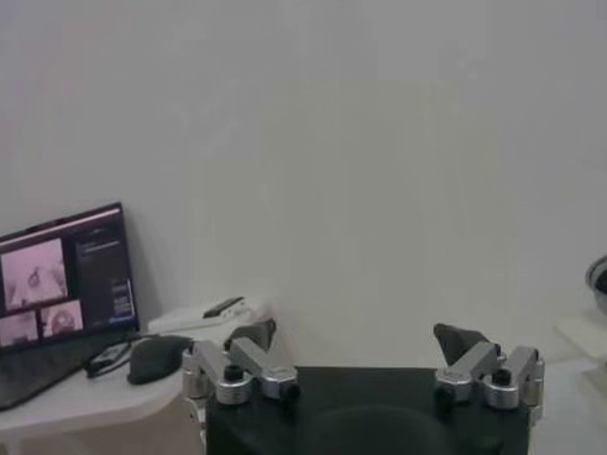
1. Along the viewing direction, how far away is point <263, 84>? No need to be exact.
It's roughly 29 inches from the lens.
2. Let me know the depth of point <228, 213>. No need to be exact.
It's about 31 inches away.
3. How far off is point <263, 84> from point <36, 403>? No need to be exact.
23 inches
4. As seen in the photo, which lies farther from the camera: point <564, 32> or point <216, 203>?
Farther: point <216, 203>
